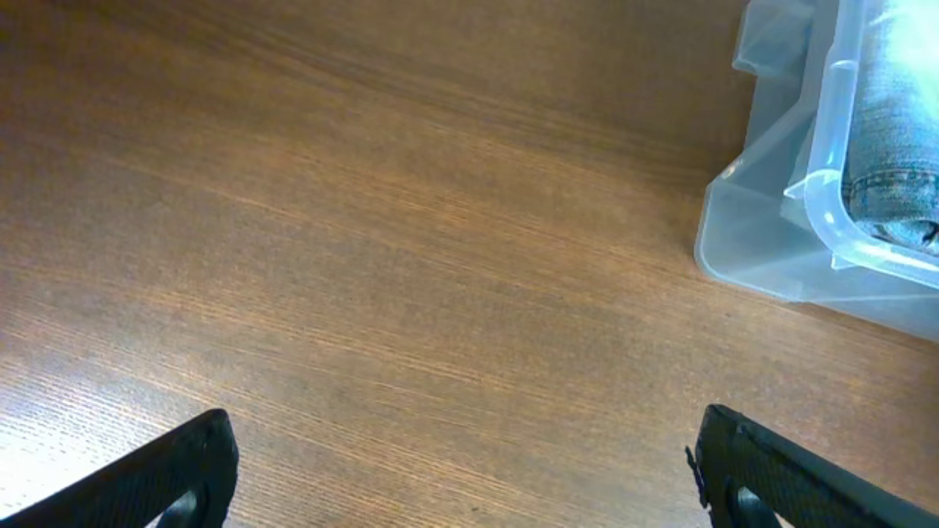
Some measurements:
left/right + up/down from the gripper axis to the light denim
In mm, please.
right by 180 and up by 20
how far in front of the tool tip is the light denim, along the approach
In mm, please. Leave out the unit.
128
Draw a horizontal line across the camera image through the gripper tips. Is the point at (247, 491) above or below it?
below
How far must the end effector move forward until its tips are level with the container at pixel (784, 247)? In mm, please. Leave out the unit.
158
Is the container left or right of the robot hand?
right
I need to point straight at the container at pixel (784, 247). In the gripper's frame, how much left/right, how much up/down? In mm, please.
right by 166 and down by 29
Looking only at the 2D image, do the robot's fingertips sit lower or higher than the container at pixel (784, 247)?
lower
